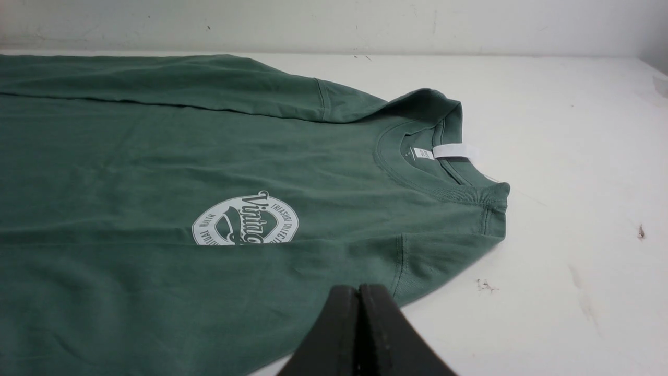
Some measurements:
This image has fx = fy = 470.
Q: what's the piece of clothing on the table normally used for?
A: wearing on your upper body
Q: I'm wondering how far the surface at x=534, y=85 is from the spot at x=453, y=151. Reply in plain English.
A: About 238 millimeters, straight-line.
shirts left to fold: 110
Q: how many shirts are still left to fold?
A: 110 shirts
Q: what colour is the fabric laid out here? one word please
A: green
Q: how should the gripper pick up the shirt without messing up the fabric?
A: pinch it gently by a sleeve or the hem and lift slowly so it doesn't stretch or snag.
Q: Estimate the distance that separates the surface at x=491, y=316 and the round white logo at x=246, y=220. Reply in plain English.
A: I'd say 203 millimeters.
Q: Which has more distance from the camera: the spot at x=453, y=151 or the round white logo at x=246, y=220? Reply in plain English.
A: The spot at x=453, y=151 is the more distant one.
